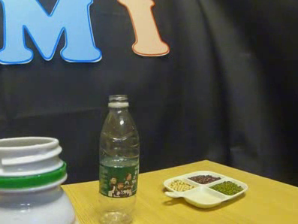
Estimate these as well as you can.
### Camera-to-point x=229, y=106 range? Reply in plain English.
Maybe 945 mm.

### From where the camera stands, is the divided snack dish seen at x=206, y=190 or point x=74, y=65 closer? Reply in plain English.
Going with the divided snack dish seen at x=206, y=190.

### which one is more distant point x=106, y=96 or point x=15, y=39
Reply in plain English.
Point x=106, y=96 is the farther one.

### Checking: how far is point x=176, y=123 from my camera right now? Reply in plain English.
Its depth is about 925 mm.

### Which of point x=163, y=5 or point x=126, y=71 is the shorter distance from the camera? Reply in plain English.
Point x=126, y=71 is in front.

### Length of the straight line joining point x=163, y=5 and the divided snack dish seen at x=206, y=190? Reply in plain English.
Roughly 810 mm in a straight line.

